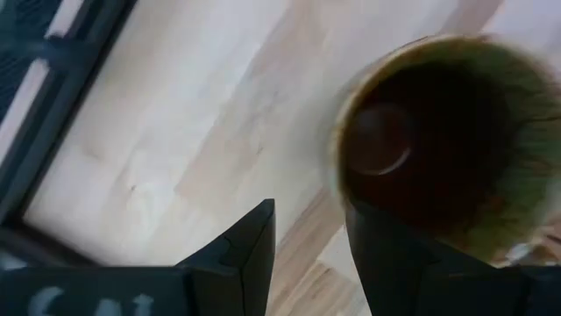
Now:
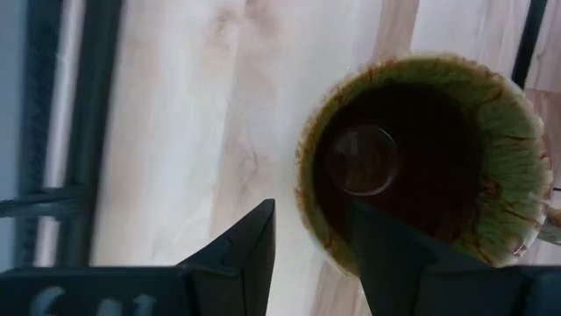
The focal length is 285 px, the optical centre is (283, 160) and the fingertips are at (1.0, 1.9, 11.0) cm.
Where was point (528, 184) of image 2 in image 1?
[537, 208]
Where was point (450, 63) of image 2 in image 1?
[531, 68]
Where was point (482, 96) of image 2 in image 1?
[539, 113]
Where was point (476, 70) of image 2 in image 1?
[549, 85]
